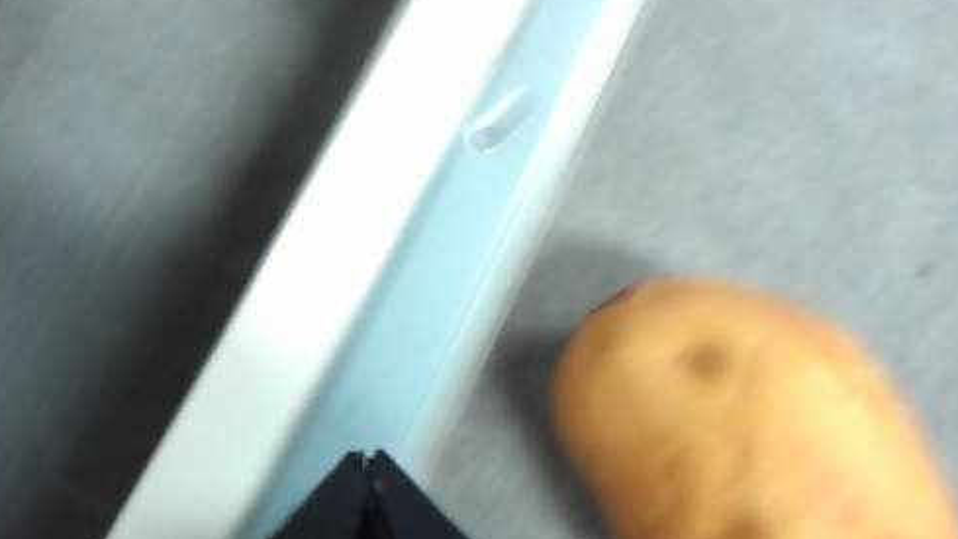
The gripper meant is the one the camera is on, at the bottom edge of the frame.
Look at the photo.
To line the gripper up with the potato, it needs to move 7.5 centimetres to the right.
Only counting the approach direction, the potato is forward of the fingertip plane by 4.8 centimetres.
